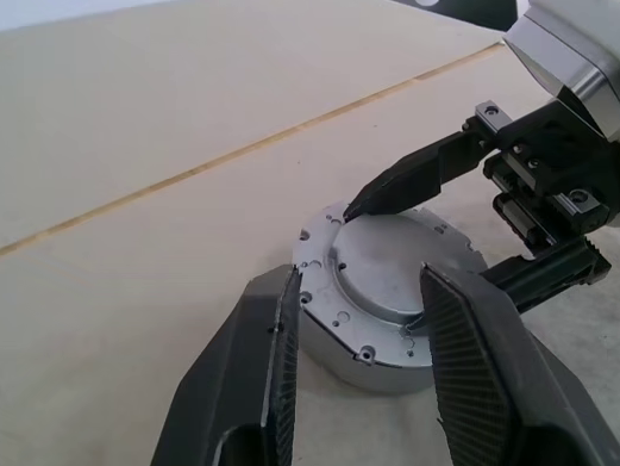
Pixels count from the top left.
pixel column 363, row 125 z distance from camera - 36.7 centimetres.
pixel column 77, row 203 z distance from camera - 27.4 centimetres.
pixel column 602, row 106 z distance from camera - 14.1 centimetres.
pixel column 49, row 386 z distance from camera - 18.5 centimetres.
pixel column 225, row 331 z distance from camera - 7.1 centimetres.
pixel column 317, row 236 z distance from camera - 21.6 centimetres.
